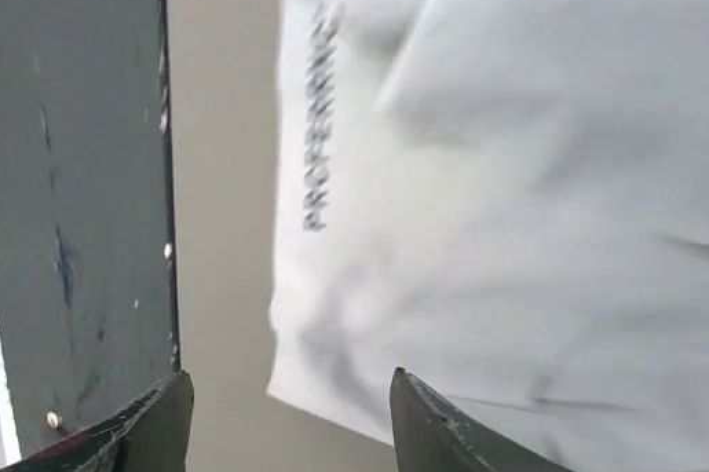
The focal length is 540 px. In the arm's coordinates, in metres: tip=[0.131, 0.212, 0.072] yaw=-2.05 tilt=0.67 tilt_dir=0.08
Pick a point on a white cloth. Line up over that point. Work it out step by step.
White cloth: pixel (522, 240)
Spot straight below the gripper: (361, 315)
Offset right in the image: about 0.054 m
Offset up in the image: about 0.034 m
Image right, in the arm's axes = (cos(yaw), sin(yaw)) = (cos(-2.05), sin(-2.05)) = (-0.461, -0.887)
Image up, in the arm's axes = (-sin(yaw), cos(yaw)) = (0.887, -0.461)
Move = offset right * image right + offset up * image up = 0.054 * (-0.461, -0.887) + 0.034 * (0.887, -0.461) = (0.005, -0.064) m
Target = tip + move = (0.131, 0.212) + (0.005, -0.064) = (0.136, 0.148) m
Length of the move = sqrt(0.005^2 + (-0.064)^2) = 0.064 m
Lined up to begin with (within 0.02 m)? 0.064 >= 0.02, so no
